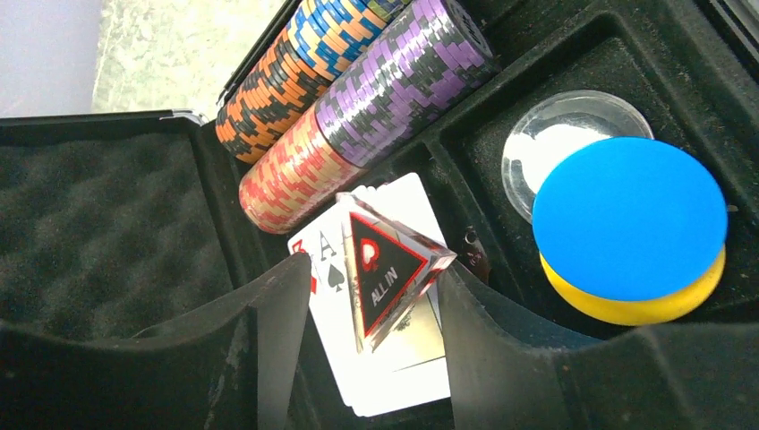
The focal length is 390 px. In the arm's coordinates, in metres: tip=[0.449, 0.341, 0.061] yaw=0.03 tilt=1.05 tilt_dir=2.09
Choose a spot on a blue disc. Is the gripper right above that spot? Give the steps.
Blue disc: at (626, 215)
Spot straight below the gripper: (371, 262)
Offset right in the image: about 0.082 m
Offset up in the image: about 0.019 m
Image right, in the arm's axes = (cos(yaw), sin(yaw)) = (cos(0.03), sin(0.03)) = (1.000, 0.030)
Image up, in the arm's axes = (-sin(yaw), cos(yaw)) = (-0.030, 1.000)
Move = offset right * image right + offset up * image up = 0.082 * (1.000, 0.030) + 0.019 * (-0.030, 1.000) = (0.081, 0.021) m
Goal = tip + move = (0.449, 0.341) + (0.081, 0.021) = (0.530, 0.362) m
Distance to move = sqrt(0.081^2 + 0.021^2) = 0.084 m
Lined up (within 0.02 m)? 0.084 >= 0.02, so no
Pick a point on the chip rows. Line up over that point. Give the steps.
Chip rows: at (358, 98)
Spot straight below the gripper: (371, 262)
Offset right in the image: about -0.003 m
Offset up in the image: about 0.062 m
Image right, in the arm's axes = (cos(yaw), sin(yaw)) = (cos(0.03), sin(0.03)) = (1.000, 0.030)
Image up, in the arm's axes = (-sin(yaw), cos(yaw)) = (-0.030, 1.000)
Move = offset right * image right + offset up * image up = -0.003 * (1.000, 0.030) + 0.062 * (-0.030, 1.000) = (-0.005, 0.062) m
Goal = tip + move = (0.449, 0.341) + (-0.005, 0.062) = (0.444, 0.403) m
Distance to move = sqrt((-0.005)^2 + 0.062^2) = 0.062 m
Lined up before the move (within 0.02 m)? 0.062 >= 0.02, so no
